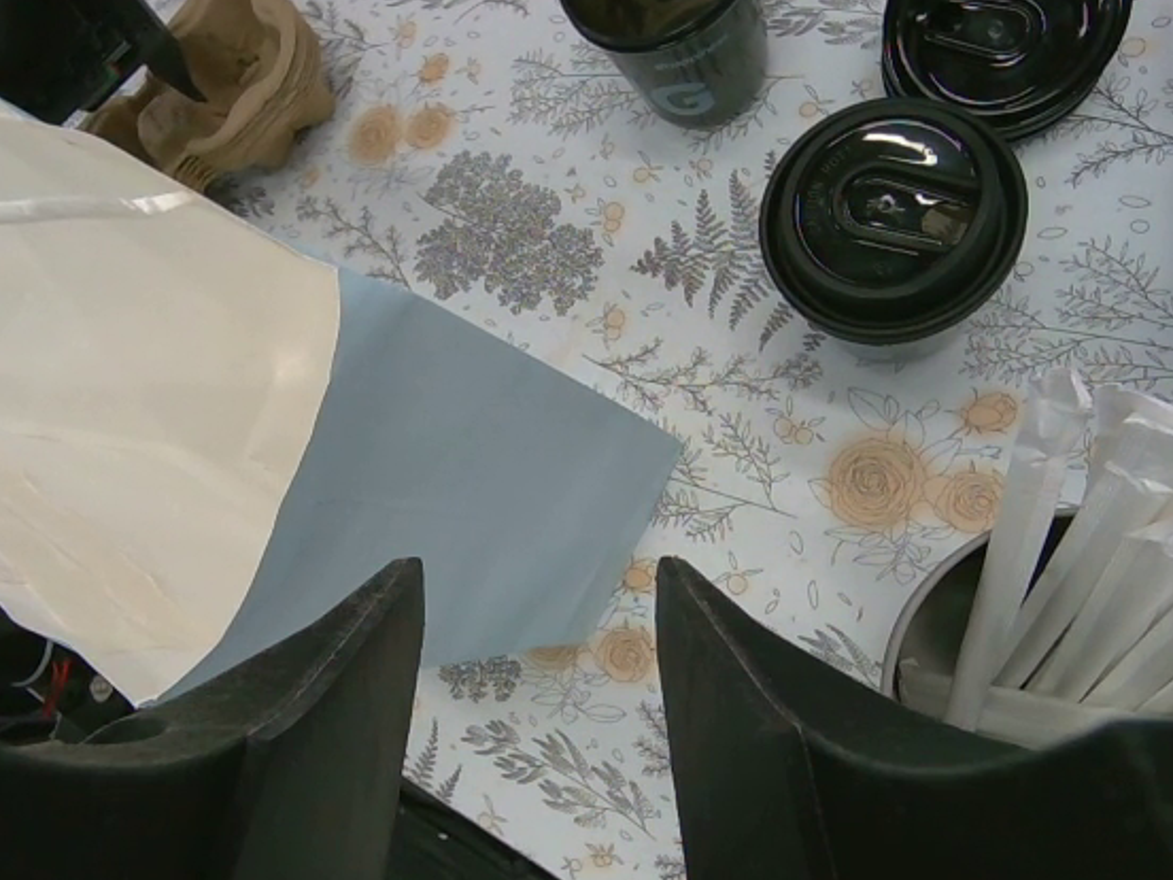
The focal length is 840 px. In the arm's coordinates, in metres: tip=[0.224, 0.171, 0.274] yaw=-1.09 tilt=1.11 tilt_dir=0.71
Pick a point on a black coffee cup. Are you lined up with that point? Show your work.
Black coffee cup: at (698, 77)
Spot straight below the gripper: (781, 610)
Gap right in the image ≈ -0.014 m
Gap up in the image ≈ 0.235 m
Image right, in the arm's axes = (cos(yaw), sin(yaw)) = (cos(-1.09), sin(-1.09)) = (0.462, -0.887)
Image up, in the arm's axes = (-sin(yaw), cos(yaw)) = (0.887, 0.462)
Move = gap right × image right + gap up × image up = -0.014 × (0.462, -0.887) + 0.235 × (0.887, 0.462) = (0.202, 0.121) m
Target = tip + move = (0.224, 0.171) + (0.202, 0.121) = (0.426, 0.292) m
Length of the move = √(0.202² + 0.121²) = 0.235 m
Lined up (within 0.02 m)? 0.235 ≥ 0.02, so no
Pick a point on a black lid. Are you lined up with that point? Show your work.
Black lid: at (999, 35)
Spot straight below the gripper: (781, 610)
Gap right in the image ≈ 0.109 m
Gap up in the image ≈ 0.232 m
Image right, in the arm's axes = (cos(yaw), sin(yaw)) = (cos(-1.09), sin(-1.09)) = (0.462, -0.887)
Image up, in the arm's axes = (-sin(yaw), cos(yaw)) = (0.887, 0.462)
Move = gap right × image right + gap up × image up = 0.109 × (0.462, -0.887) + 0.232 × (0.887, 0.462) = (0.256, 0.011) m
Target = tip + move = (0.224, 0.171) + (0.256, 0.011) = (0.480, 0.182) m
Length of the move = √(0.256² + 0.011²) = 0.256 m
Lined up (within 0.02 m)? 0.256 ≥ 0.02, so no
